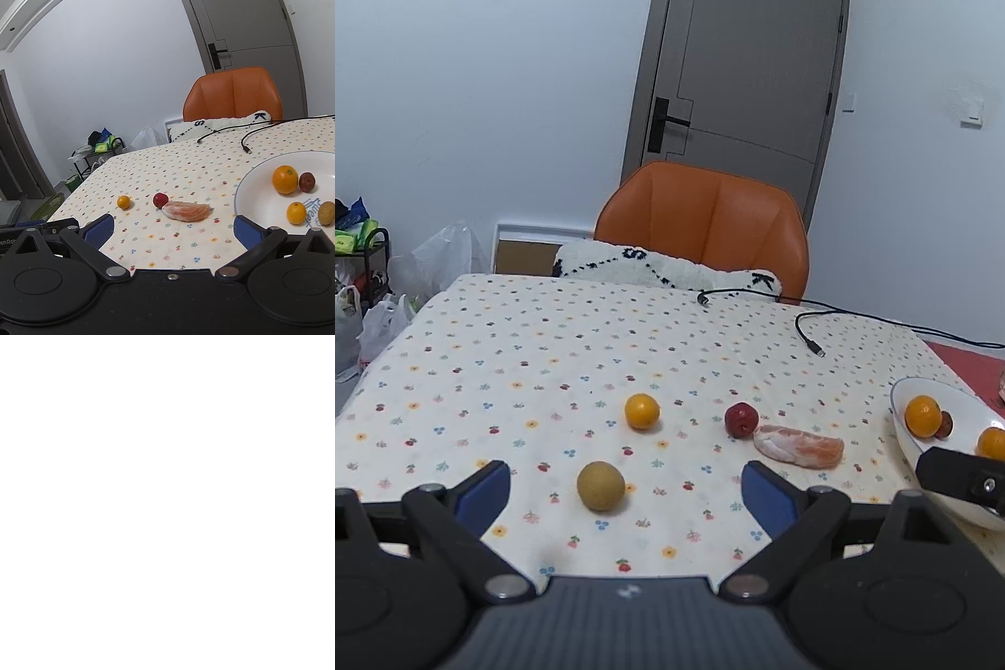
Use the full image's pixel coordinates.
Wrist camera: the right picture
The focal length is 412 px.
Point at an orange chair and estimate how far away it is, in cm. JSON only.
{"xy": [701, 225], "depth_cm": 90.4}
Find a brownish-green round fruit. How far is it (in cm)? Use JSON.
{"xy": [601, 486], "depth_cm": 21.1}
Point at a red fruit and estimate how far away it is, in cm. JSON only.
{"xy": [740, 418], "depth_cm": 28.6}
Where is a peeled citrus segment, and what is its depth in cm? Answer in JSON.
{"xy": [800, 446], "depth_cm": 26.4}
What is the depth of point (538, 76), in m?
1.300
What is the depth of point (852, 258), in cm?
141.0
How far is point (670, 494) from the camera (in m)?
0.237
